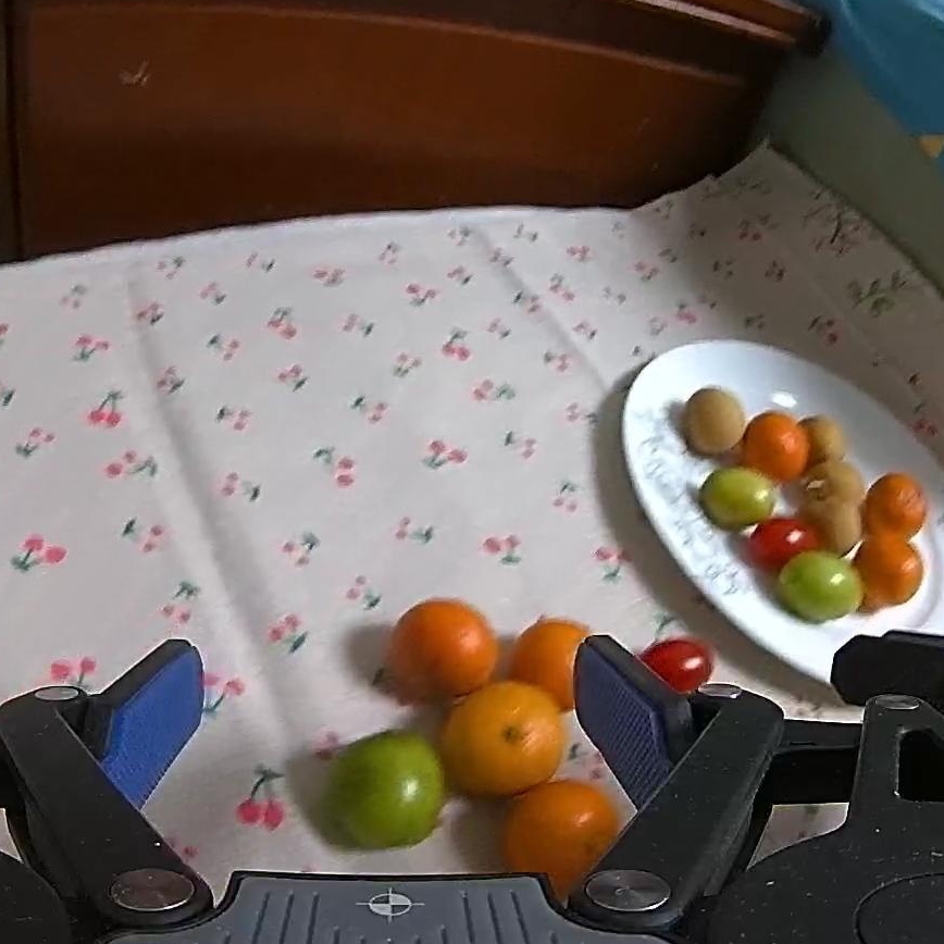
Question: Suppose someone stood far beyond both objects, looking straight back toward the camera. Which would be farther from them, the larger green fruit @ (387, 783) or the cherry tomato @ (780, 538)?
Answer: the larger green fruit

Question: Suppose the cherry tomato @ (780, 538) gets nudged to the left in the picture; would it end up more centred?
Answer: yes

Question: Suppose a fan blew on the cherry tomato @ (780, 538) from the side that faces away from the centre of the picture. Which way would it get pushed, right or left?
Answer: left

Question: If this photo were rotated 180 degrees, which would then sit nearer the bottom edge, the cherry tomato @ (780, 538) or the larger green fruit @ (387, 783)?
Answer: the cherry tomato

